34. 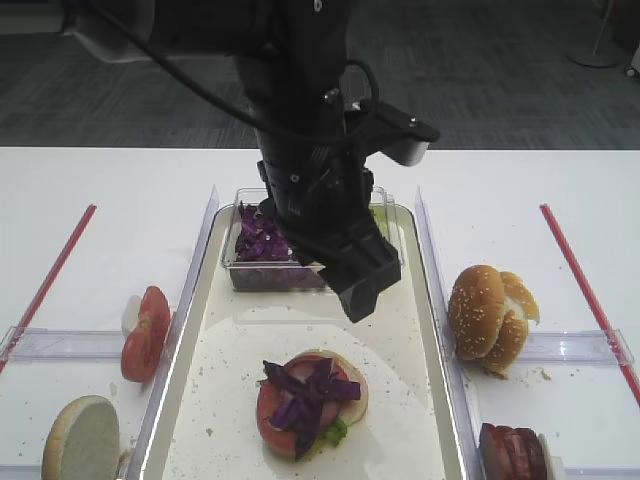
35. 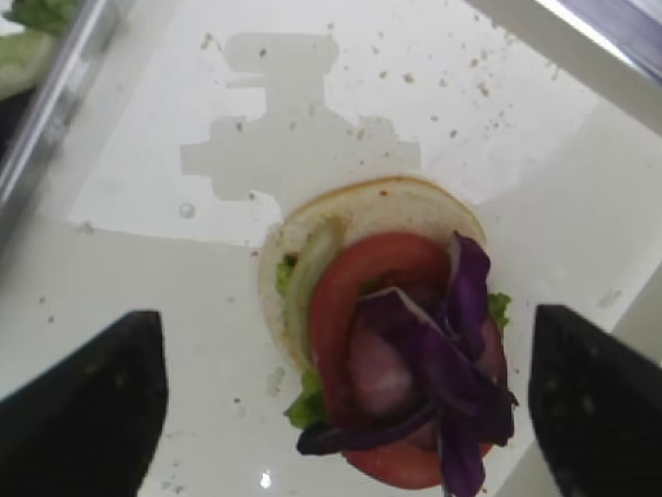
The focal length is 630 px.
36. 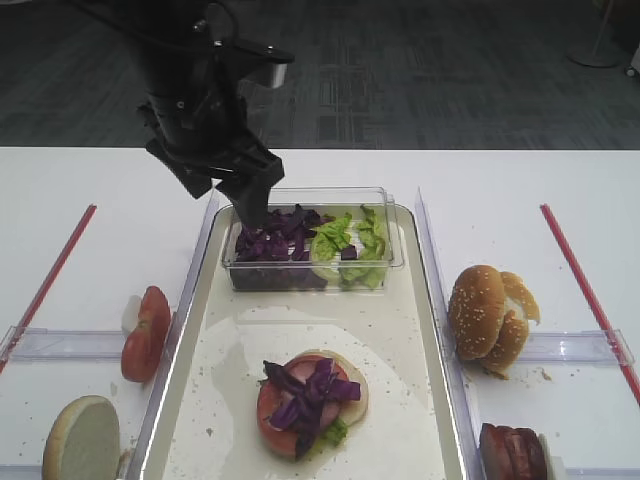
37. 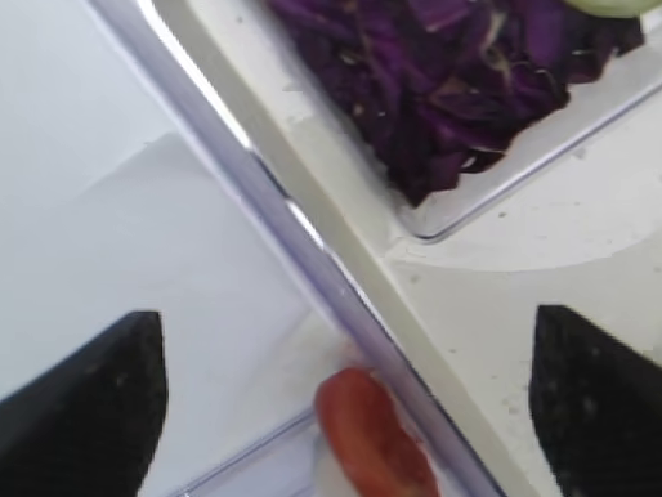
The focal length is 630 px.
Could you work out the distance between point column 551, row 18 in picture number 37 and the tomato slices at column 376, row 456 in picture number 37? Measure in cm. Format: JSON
{"value_cm": 16.6}
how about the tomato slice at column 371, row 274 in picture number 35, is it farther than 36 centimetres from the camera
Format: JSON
{"value": false}
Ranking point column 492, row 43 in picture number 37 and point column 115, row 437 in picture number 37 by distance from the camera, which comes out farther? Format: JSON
{"value": "point column 492, row 43 in picture number 37"}
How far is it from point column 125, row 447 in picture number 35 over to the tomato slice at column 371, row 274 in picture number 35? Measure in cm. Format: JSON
{"value_cm": 12.5}
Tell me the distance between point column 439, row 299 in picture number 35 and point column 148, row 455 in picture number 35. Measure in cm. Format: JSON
{"value_cm": 12.0}
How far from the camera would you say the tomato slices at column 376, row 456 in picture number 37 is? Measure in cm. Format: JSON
{"value_cm": 22.0}
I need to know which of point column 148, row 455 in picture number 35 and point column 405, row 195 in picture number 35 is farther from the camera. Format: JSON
{"value": "point column 405, row 195 in picture number 35"}
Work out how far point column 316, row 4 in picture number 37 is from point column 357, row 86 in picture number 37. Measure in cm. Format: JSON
{"value_cm": 3.1}
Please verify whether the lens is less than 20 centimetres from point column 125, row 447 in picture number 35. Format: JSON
{"value": true}
